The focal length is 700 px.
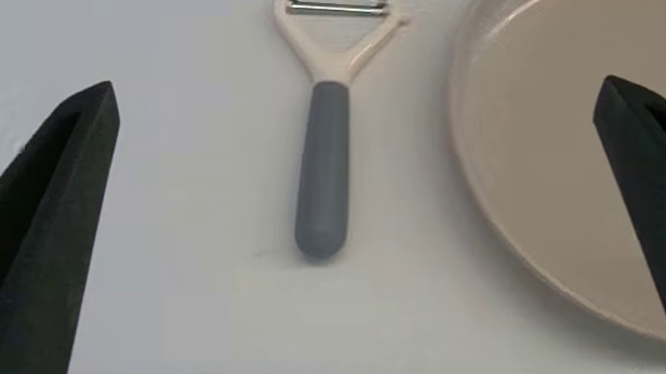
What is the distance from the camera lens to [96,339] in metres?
0.318

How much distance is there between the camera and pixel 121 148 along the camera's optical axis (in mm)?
347

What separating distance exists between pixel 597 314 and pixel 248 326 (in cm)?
15.1

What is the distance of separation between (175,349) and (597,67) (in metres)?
0.245

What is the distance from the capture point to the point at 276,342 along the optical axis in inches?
12.44

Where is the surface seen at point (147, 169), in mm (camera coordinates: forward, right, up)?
(344, -92, 9)

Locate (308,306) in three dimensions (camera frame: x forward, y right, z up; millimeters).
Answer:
(321, -12, -54)

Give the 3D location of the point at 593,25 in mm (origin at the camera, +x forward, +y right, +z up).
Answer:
(356, 133, 83)

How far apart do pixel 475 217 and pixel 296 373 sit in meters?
0.109

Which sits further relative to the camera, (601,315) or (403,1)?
(403,1)

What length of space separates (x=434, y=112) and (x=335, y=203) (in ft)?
0.242

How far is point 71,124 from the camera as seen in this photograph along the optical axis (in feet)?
0.361

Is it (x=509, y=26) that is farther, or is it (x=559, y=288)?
(x=509, y=26)

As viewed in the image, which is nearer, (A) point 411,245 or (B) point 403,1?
(A) point 411,245

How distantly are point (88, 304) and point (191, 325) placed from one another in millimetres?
50

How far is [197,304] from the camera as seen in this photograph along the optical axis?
32.2cm

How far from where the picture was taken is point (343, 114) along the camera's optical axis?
0.336 meters

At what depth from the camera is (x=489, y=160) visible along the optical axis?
33.5 centimetres

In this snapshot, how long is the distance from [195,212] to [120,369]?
0.078m

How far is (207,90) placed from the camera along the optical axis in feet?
1.169

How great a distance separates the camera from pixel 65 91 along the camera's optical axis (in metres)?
0.358
